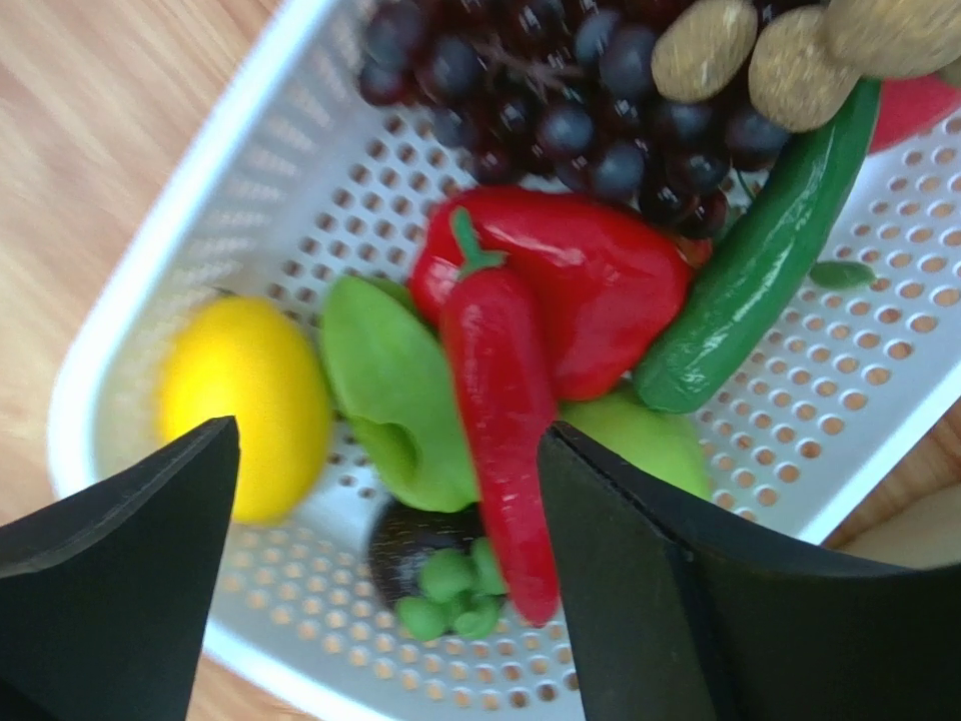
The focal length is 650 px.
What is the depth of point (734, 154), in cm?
19.9
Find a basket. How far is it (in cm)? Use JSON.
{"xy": [100, 377], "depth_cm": 19.5}
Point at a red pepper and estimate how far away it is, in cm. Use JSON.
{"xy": [597, 271], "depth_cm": 21.1}
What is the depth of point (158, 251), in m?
0.186
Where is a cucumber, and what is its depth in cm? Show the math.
Pixel: (761, 254)
Edge pixels: (734, 225), (807, 273)
Span in the image = √((807 − 734)² + (273 − 225)²) = 87 px
Actual span ≈ 2.6 cm
Distance from the camera = focal length × actual span / span in the image = 650 × 2.6 / 87 = 19.4 cm
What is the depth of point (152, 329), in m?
0.210
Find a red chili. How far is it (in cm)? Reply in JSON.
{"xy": [502, 406], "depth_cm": 20.1}
